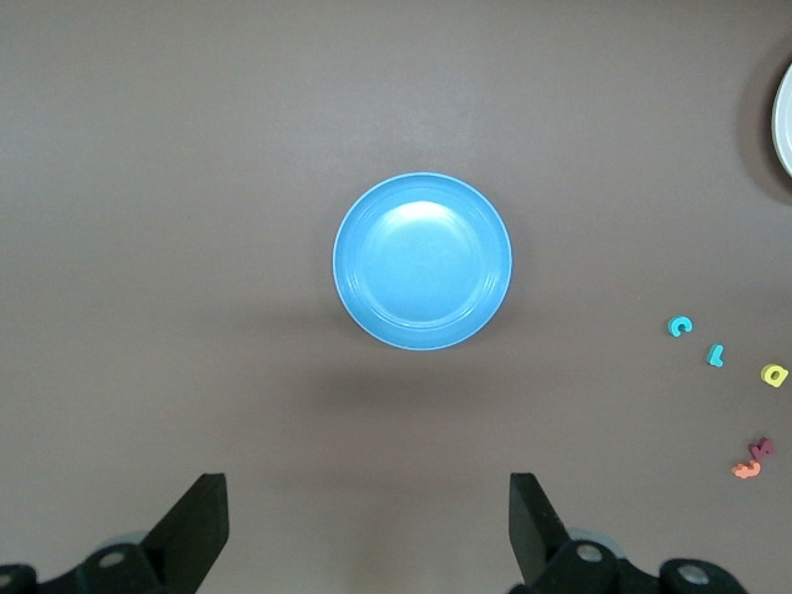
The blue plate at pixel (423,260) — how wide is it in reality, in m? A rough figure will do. About 0.20 meters, judging by the image.
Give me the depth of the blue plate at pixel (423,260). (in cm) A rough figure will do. 55 centimeters, roughly.
